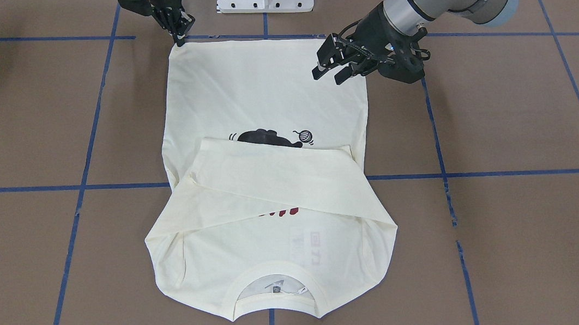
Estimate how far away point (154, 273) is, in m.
0.740
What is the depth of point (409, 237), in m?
0.799
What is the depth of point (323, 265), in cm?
76.0
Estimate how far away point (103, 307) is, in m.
0.715
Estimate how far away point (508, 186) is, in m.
0.852
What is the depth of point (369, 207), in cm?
79.2
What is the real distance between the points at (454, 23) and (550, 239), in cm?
59.7
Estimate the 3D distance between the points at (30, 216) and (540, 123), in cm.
117.7
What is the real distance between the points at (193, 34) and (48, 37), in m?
0.369
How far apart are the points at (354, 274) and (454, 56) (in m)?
0.631
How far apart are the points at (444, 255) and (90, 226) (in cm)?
73.5
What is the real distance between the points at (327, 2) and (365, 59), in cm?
46.4
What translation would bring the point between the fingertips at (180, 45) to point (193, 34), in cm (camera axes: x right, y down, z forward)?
2.7, -3.4, 2.5
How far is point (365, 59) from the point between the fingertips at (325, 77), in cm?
9.3
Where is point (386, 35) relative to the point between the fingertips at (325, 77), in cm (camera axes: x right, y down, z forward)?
8.4, -4.6, -13.9
